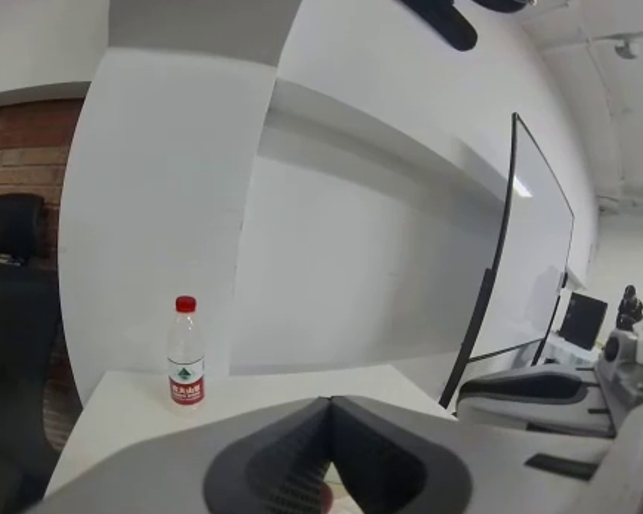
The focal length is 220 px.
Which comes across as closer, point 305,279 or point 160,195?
point 160,195

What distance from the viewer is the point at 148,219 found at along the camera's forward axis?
0.351 meters

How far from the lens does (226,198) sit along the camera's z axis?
405mm

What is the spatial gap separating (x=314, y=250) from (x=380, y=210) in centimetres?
27.1

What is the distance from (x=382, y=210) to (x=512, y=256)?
1.522 ft

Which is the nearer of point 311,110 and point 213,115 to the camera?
point 213,115

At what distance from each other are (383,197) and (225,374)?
70.8 cm

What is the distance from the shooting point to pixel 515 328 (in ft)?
2.436

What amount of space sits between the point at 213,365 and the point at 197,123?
1.648 feet

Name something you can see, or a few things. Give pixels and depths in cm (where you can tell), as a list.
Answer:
- black office chair (5, 343)
- bottle (186, 352): 28.8 cm

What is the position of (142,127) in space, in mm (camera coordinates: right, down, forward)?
(-324, -253, 323)

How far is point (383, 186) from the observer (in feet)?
2.427

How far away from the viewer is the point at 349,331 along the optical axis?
77.1 centimetres

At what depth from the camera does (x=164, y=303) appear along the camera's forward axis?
1.242ft

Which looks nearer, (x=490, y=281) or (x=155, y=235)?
(x=155, y=235)

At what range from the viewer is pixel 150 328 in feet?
1.211

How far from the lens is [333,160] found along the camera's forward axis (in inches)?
26.09

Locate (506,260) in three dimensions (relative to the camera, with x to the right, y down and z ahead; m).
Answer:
(0.584, -0.007, 0.596)
